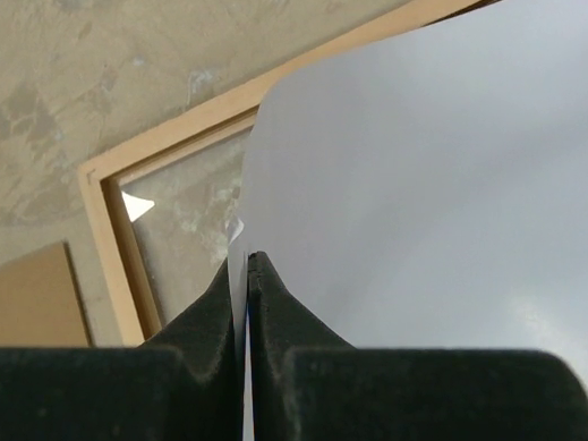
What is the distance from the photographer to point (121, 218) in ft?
0.965

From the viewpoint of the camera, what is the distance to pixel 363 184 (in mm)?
244

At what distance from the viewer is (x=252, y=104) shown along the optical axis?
0.261 metres

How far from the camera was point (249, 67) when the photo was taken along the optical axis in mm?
281

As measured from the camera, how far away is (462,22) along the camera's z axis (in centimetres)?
23.8

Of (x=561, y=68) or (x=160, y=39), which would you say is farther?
(x=160, y=39)

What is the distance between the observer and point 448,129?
23.8 cm

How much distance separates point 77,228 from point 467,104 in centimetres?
24.3

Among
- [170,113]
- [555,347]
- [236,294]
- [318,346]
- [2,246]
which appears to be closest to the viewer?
[318,346]

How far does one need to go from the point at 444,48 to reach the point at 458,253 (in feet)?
0.320

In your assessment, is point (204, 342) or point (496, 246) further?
point (496, 246)

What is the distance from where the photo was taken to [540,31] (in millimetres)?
231

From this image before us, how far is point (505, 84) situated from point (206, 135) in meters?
0.154

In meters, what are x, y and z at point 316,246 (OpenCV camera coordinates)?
(0.010, 0.013, 0.243)

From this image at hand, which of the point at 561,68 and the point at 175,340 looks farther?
the point at 561,68

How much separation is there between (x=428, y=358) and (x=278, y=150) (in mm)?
220

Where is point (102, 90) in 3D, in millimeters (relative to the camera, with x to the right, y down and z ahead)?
(-125, -85, 309)

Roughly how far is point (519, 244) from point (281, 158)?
117mm

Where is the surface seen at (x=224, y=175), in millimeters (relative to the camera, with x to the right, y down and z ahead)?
(-41, -26, 283)

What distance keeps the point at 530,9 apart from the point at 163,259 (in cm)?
23.1

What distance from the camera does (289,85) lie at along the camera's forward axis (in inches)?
9.91

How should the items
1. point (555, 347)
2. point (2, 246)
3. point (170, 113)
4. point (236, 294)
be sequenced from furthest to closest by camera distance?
point (2, 246) → point (170, 113) → point (555, 347) → point (236, 294)

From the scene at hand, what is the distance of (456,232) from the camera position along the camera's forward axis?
0.776 ft
